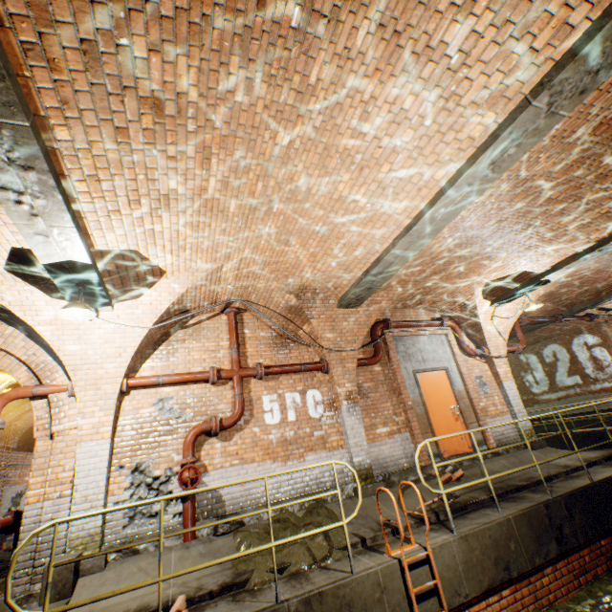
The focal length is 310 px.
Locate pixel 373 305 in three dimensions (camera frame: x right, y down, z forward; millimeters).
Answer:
(1641, -12, 7449)

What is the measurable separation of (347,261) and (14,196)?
4568 millimetres

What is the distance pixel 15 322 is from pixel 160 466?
149 inches

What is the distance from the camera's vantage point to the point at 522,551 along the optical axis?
471 cm

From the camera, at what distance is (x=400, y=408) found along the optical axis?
7.73 meters

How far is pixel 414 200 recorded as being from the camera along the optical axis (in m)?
4.41

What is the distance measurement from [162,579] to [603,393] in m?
19.0

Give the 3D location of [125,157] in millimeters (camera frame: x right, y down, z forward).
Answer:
(-1870, -1542, 3174)

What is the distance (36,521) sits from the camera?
4777mm

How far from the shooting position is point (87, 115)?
270 cm

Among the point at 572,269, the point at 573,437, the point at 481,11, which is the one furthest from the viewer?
the point at 573,437

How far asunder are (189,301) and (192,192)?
9.22 feet

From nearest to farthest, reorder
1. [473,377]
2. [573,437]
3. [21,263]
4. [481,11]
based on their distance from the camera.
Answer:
[481,11] < [21,263] < [473,377] < [573,437]

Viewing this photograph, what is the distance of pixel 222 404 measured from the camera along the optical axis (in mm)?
6375

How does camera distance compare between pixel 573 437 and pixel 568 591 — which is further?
pixel 573 437

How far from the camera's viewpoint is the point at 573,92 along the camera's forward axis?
306 centimetres

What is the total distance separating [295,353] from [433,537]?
4272 mm

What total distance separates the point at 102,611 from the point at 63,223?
189 inches

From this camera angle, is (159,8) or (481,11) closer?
(159,8)

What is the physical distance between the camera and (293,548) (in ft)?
15.1

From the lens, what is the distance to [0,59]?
6.86 ft

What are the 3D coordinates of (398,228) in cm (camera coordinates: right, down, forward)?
(148, -125, 491)

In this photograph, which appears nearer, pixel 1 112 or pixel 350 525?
pixel 1 112
